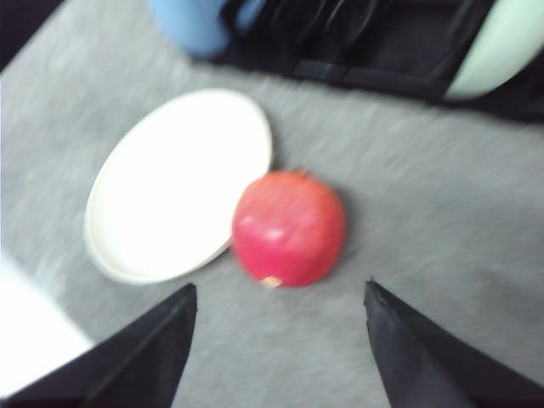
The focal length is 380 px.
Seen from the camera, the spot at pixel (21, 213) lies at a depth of 47.7 cm.
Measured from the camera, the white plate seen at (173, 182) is 39.6 cm away.
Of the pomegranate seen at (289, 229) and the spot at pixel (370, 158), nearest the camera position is the pomegranate seen at (289, 229).
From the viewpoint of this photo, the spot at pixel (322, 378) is 24.8 cm away.
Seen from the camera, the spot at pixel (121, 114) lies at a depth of 48.8 cm.
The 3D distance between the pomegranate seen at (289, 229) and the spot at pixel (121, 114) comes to 35.2 cm.
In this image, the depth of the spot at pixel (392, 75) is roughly 33.4 cm.
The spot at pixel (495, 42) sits 18.2 cm from the camera.
